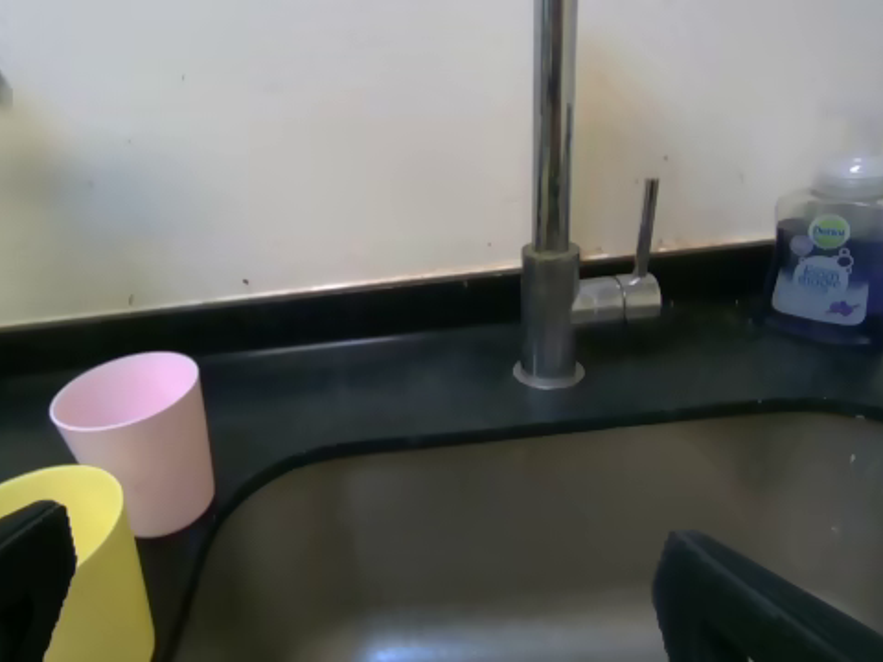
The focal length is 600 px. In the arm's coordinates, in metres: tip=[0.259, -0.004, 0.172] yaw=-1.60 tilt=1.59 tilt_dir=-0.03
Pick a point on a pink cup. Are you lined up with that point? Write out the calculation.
Pink cup: at (137, 442)
Going straight down, the gripper lands: below the image
Gap right in the image ≈ -0.127 m
Gap up in the image ≈ 0.162 m
Image right, in the arm's axes = (cos(yaw), sin(yaw)) = (cos(-1.60), sin(-1.60)) = (-0.029, -1.000)
Image up, in the arm's axes = (-sin(yaw), cos(yaw)) = (1.000, -0.029)
Move = gap right · image right + gap up · image up = -0.127 · (-0.029, -1.000) + 0.162 · (1.000, -0.029) = (0.166, 0.122) m
Goal = tip + move = (0.259, -0.004) + (0.166, 0.122) = (0.425, 0.118) m
Distance to move = √(0.166² + 0.122²) = 0.206 m
Lined up (within 0.02 m)? 0.206 ≥ 0.02, so no
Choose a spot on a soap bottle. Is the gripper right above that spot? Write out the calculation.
Soap bottle: at (834, 249)
Going straight down, the gripper lands: below the image
Gap right in the image ≈ 0.288 m
Gap up in the image ≈ 0.307 m
Image right, in the arm's axes = (cos(yaw), sin(yaw)) = (cos(-1.60), sin(-1.60)) = (-0.029, -1.000)
Image up, in the arm's axes = (-sin(yaw), cos(yaw)) = (1.000, -0.029)
Move = gap right · image right + gap up · image up = 0.288 · (-0.029, -1.000) + 0.307 · (1.000, -0.029) = (0.299, -0.297) m
Goal = tip + move = (0.259, -0.004) + (0.299, -0.297) = (0.558, -0.301) m
Distance to move = √(0.299² + (-0.297)²) = 0.421 m
Lined up (within 0.02 m)? 0.421 ≥ 0.02, so no
